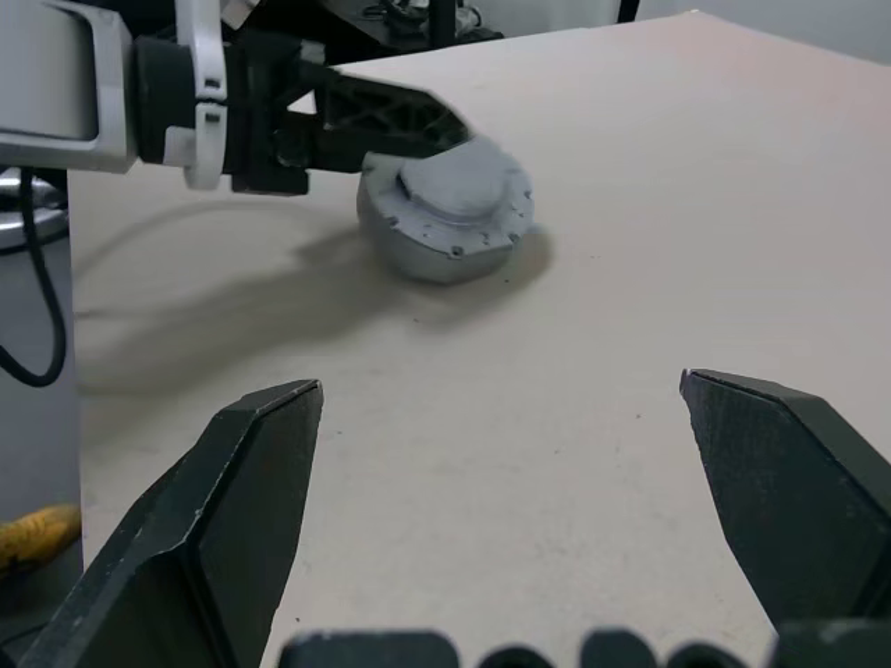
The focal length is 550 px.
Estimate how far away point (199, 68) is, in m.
0.199
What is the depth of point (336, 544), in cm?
17.7
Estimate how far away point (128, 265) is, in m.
0.294
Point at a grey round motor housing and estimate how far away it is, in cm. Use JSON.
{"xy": [419, 253], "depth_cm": 25.8}
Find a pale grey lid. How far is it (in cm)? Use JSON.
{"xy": [460, 180], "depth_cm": 26.6}
